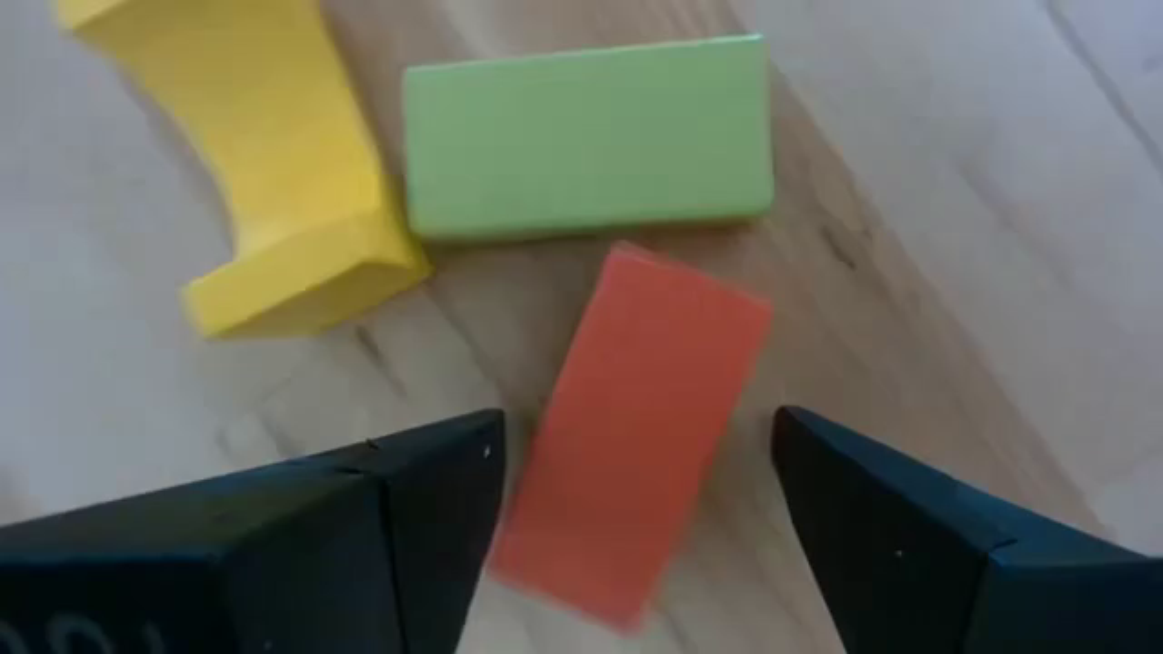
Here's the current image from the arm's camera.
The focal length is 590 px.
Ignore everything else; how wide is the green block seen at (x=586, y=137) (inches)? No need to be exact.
1 inch
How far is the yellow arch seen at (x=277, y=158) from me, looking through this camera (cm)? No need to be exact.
9 centimetres
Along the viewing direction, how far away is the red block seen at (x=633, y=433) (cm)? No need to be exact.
10 centimetres
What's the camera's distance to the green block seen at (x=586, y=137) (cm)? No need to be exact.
10 centimetres
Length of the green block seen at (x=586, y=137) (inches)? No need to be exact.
2 inches
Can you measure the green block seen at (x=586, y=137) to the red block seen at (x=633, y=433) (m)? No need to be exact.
0.05 metres
